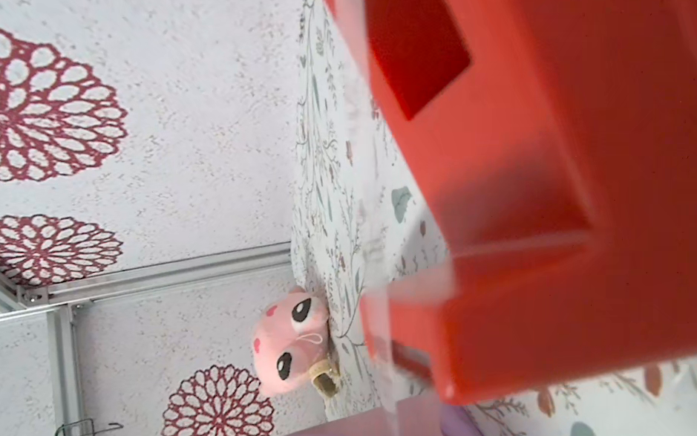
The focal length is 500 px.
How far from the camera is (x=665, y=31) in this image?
64 millimetres

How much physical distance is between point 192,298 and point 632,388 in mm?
849

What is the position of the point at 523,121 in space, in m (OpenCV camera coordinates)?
(0.024, -0.012, 0.068)

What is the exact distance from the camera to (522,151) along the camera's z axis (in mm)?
71

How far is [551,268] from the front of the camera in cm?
6.2

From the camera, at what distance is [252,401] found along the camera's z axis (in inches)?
32.62

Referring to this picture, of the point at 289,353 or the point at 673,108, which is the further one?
the point at 289,353

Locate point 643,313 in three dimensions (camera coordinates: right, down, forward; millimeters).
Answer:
(41, 12, 63)

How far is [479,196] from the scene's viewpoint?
0.09 meters

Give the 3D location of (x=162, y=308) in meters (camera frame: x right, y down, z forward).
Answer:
(-0.306, 0.148, 0.876)

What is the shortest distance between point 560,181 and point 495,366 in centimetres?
2.5

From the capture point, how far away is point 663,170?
6.4cm

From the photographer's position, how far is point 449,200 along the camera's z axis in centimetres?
9.8

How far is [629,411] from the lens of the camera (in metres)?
0.12

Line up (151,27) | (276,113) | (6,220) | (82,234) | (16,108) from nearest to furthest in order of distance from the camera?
(151,27), (16,108), (276,113), (6,220), (82,234)

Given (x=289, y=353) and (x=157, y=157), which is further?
(x=157, y=157)

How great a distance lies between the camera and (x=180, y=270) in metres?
0.88

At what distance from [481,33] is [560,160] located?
1.9 cm

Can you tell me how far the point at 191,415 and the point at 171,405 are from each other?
0.03 meters

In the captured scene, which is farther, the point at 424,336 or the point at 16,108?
the point at 16,108

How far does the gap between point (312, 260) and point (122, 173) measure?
246 millimetres

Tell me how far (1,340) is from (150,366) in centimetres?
21.3

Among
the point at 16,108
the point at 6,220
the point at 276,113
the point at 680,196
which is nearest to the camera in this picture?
the point at 680,196
